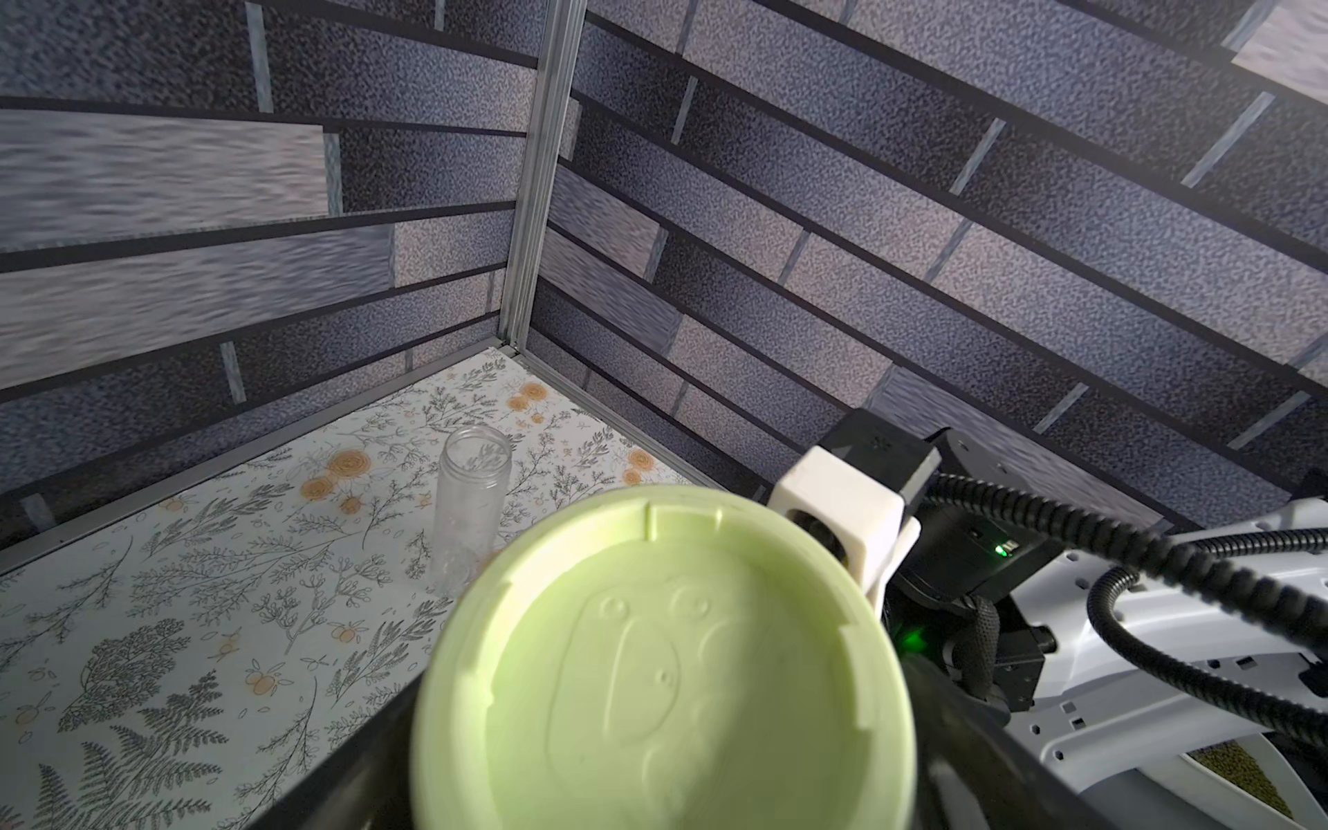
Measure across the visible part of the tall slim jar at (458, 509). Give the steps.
Real size: about 5.3 cm
Edges: (435, 506), (500, 515)
Size in pixels = sqrt((500 - 435)^2 + (515 - 506)^2) = 66 px
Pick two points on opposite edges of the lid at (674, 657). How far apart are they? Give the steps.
Real size: about 7.3 cm
Edges: (432, 657), (897, 657)
Size in pixels = 897 - 432 = 465 px
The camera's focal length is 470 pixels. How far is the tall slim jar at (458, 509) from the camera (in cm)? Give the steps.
Distance from the camera = focal length * real size / size in pixels = 470 * 5.3 / 66 = 37.7 cm
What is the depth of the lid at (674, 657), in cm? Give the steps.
Distance from the camera = focal length * real size / size in pixels = 470 * 7.3 / 465 = 7.4 cm
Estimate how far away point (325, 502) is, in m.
0.48
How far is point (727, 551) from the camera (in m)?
0.09
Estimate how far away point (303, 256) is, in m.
0.48
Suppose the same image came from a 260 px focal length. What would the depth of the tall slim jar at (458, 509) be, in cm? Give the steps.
Distance from the camera = focal length * real size / size in pixels = 260 * 5.3 / 66 = 20.9 cm
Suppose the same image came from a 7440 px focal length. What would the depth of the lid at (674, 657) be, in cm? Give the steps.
Distance from the camera = focal length * real size / size in pixels = 7440 * 7.3 / 465 = 116.8 cm
